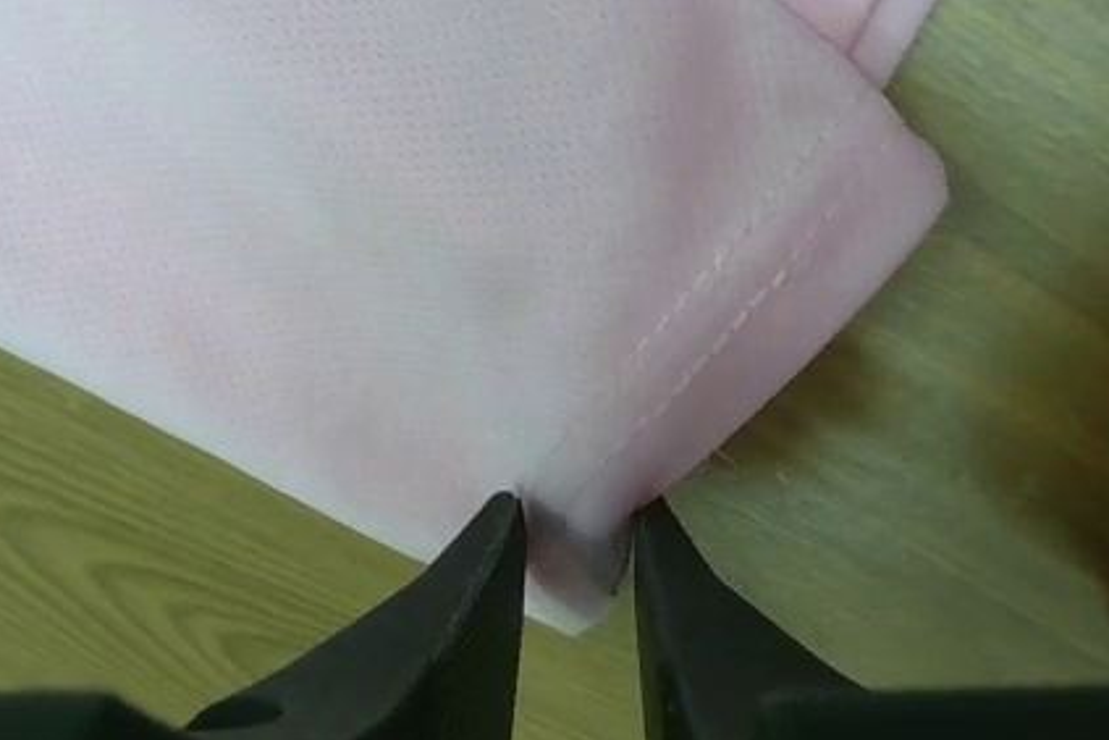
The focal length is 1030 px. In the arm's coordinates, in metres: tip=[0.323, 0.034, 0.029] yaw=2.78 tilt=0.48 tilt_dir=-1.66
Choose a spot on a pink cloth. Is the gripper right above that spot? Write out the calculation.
Pink cloth: at (255, 80)
Going straight down, the gripper lands at: (577, 505)
Error right in the image ≈ -0.042 m
Error up in the image ≈ 0.061 m
Image right, in the arm's axes = (cos(yaw), sin(yaw)) = (cos(2.78), sin(2.78)) = (-0.935, 0.354)
Image up, in the arm's axes = (-sin(yaw), cos(yaw)) = (-0.354, -0.935)
Move = error right × image right + error up × image up = -0.042 × (-0.935, 0.354) + 0.061 × (-0.354, -0.935) = (0.018, -0.072) m
Goal = tip + move = (0.323, 0.034) + (0.018, -0.072) = (0.341, -0.038) m
Distance to move = √(0.018² + (-0.072)²) = 0.074 m
Lined up (within 0.02 m)? 0.074 ≥ 0.02, so no
